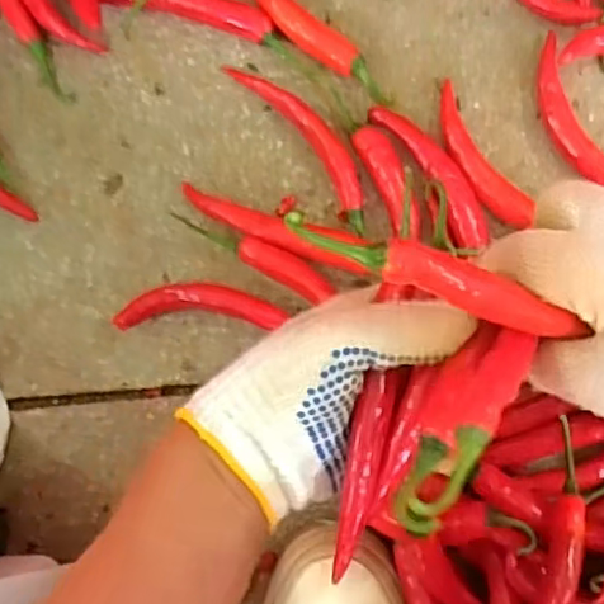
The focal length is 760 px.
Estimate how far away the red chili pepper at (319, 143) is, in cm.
51.2
